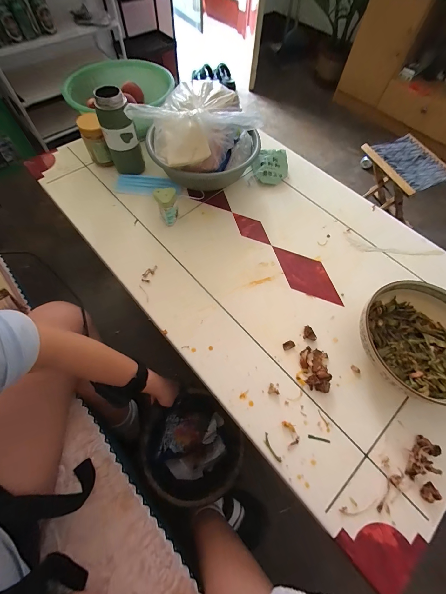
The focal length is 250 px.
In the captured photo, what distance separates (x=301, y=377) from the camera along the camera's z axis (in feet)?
1.536

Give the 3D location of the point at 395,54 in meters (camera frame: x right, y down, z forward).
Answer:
(0.878, -1.240, 1.299)

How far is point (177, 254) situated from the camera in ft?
2.052

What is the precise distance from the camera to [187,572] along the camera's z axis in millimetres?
436

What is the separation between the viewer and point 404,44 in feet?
4.115

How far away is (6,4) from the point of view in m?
0.949

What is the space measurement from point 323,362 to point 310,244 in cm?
28.2

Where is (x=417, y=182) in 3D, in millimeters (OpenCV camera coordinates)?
(718, -423, 939)

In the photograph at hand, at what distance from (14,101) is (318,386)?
1744 mm

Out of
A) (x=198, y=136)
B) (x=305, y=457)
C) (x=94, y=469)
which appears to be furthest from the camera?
(x=198, y=136)

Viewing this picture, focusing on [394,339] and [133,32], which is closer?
[394,339]

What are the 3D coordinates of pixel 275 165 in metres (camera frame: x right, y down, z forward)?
(0.141, -0.353, 0.684)

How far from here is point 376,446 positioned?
427 mm

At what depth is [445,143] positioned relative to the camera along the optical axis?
1.304 m

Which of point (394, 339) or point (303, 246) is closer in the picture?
point (394, 339)

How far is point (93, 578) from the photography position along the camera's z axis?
1.331ft

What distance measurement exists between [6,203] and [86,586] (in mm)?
1415

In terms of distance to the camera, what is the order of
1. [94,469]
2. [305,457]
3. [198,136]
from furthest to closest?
[198,136], [94,469], [305,457]

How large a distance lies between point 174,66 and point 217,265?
5.799 ft

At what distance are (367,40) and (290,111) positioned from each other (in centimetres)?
46.3

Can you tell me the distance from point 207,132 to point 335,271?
16.91 inches

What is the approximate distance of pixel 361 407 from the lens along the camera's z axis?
454mm
